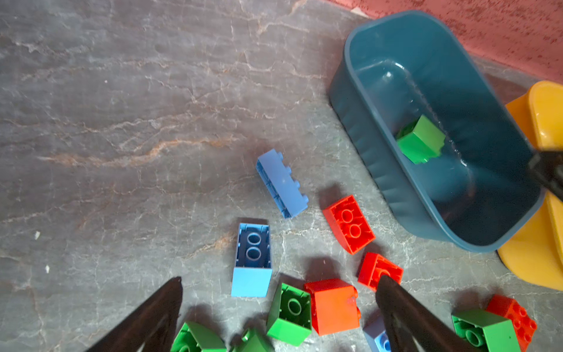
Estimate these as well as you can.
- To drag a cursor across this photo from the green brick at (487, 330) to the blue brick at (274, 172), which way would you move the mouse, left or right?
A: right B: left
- B
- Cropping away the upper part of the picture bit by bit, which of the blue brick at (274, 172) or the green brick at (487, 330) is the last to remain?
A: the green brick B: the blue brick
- A
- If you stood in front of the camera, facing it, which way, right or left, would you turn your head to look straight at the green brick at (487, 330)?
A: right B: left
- B
